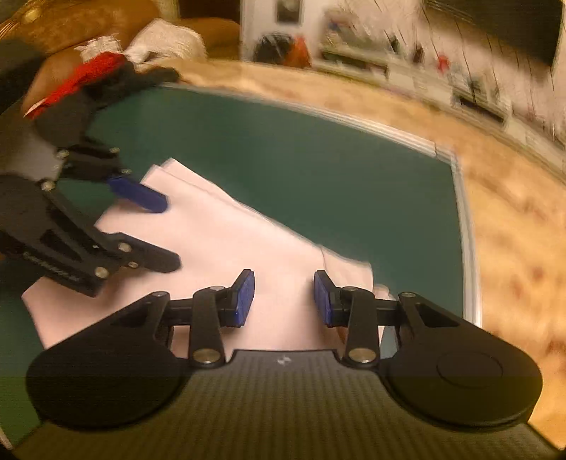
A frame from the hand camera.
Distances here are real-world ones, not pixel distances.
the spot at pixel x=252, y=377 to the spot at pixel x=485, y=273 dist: 24.9 centimeters.
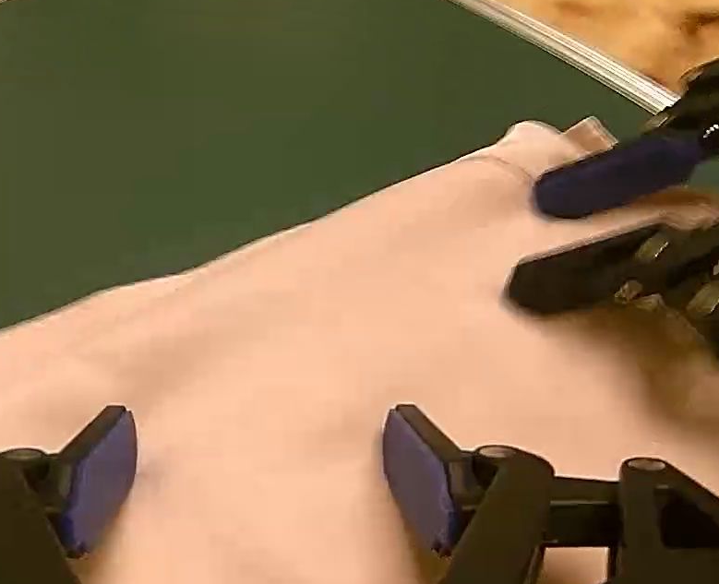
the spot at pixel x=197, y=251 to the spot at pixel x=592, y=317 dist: 12.4 centimeters.
